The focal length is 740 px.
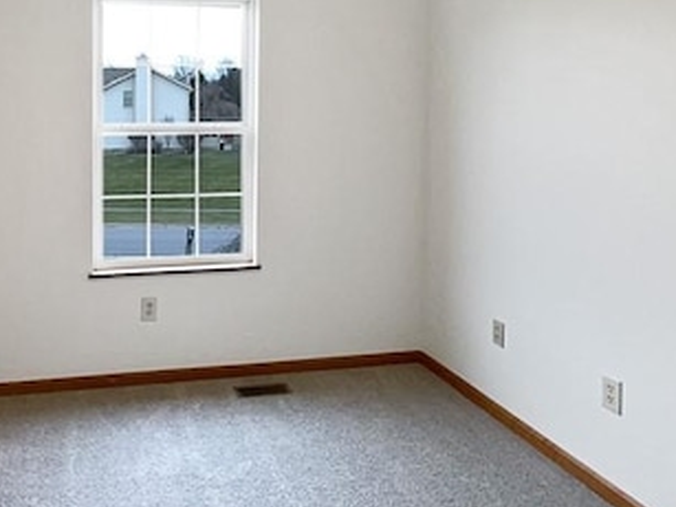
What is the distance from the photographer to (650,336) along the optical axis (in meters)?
2.78

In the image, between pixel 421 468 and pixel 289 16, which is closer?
pixel 421 468

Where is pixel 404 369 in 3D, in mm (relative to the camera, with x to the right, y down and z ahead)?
(337, 634, 4298)

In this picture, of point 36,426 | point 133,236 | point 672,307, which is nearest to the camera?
point 672,307

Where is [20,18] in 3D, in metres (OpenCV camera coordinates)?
(-1.52, -1.13, 3.31)

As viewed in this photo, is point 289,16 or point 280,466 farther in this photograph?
point 289,16

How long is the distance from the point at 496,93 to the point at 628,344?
130cm

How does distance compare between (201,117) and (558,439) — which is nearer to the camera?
(558,439)

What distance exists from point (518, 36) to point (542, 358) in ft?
4.56

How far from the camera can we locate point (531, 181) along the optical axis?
337 centimetres

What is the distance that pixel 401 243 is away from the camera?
14.1ft

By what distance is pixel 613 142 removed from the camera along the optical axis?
2882mm

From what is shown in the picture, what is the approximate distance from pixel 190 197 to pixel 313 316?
95 centimetres

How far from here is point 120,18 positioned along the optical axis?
142 inches

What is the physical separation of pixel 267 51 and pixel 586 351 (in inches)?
81.5

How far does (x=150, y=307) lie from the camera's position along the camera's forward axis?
378cm

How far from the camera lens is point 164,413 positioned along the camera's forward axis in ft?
11.4

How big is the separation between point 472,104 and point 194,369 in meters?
1.96

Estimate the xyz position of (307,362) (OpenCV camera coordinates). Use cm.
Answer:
(-19, 60, 416)

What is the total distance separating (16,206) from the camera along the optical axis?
11.2ft

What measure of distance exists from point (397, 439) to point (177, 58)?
85.0 inches

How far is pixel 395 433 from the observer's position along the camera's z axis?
11.3 ft

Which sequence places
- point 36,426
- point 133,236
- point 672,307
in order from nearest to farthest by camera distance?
point 672,307, point 36,426, point 133,236
